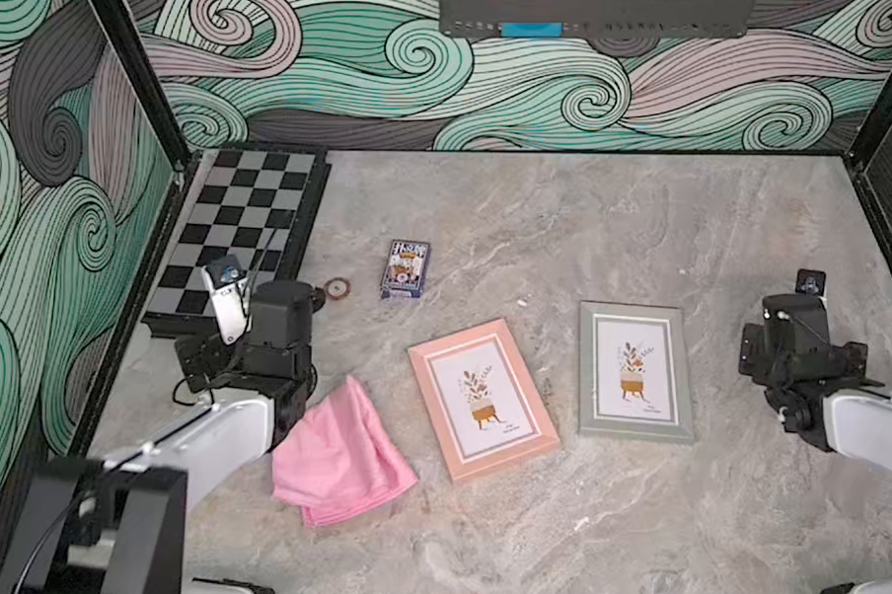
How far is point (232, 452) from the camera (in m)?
0.581
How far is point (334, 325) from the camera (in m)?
1.026
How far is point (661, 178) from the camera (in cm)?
121.3
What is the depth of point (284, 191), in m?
1.142
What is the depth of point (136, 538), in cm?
43.7
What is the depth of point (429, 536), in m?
0.840
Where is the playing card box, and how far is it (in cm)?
(404, 277), 105.1 cm
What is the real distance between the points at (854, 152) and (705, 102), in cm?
29.6
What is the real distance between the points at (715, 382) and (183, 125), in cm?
95.6
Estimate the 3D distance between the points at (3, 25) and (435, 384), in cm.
67.5
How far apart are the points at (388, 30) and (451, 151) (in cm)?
25.5
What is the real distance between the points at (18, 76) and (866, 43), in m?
1.182
